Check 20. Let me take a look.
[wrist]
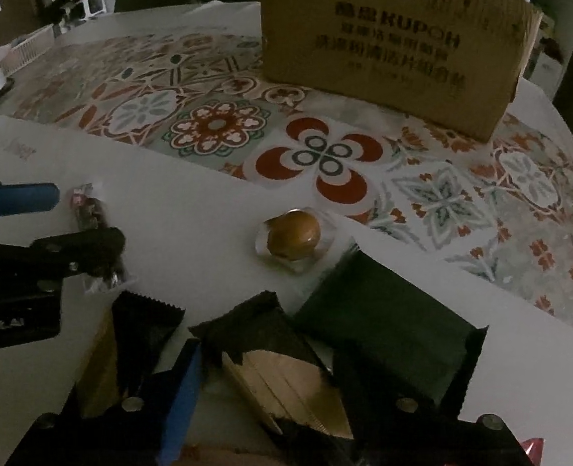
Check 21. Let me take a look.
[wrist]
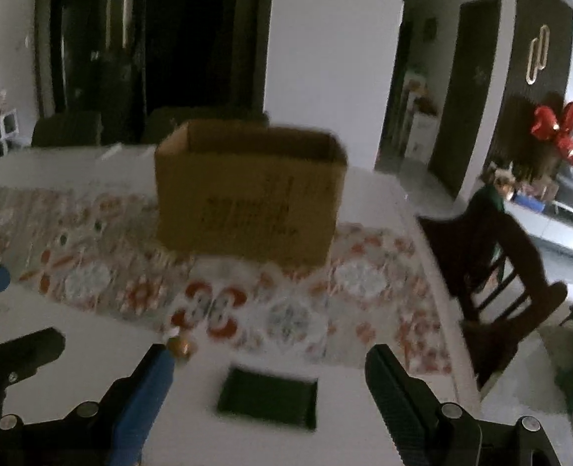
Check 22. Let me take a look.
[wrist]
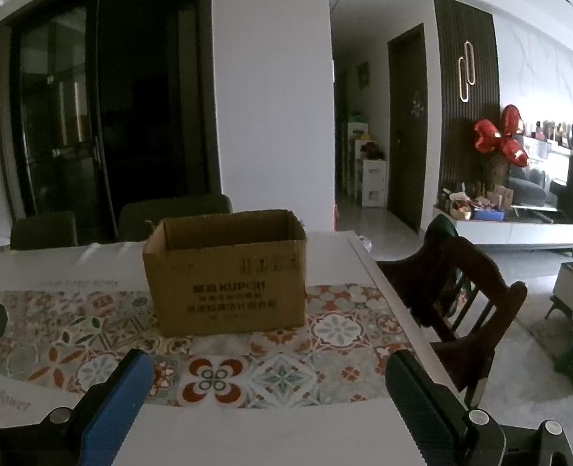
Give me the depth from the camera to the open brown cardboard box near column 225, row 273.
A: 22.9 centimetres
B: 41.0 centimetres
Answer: B
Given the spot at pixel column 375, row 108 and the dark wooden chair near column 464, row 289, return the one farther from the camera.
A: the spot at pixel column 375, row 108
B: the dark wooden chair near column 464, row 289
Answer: A
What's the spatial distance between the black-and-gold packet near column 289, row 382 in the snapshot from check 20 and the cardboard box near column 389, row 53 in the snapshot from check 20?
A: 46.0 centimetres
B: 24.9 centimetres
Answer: B
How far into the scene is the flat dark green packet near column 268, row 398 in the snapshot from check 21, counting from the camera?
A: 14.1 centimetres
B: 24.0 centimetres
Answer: B
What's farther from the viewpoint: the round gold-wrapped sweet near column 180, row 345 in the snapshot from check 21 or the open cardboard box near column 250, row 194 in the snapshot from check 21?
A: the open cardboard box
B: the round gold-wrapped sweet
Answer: A
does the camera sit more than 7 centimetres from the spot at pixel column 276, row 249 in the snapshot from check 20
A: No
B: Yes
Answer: B
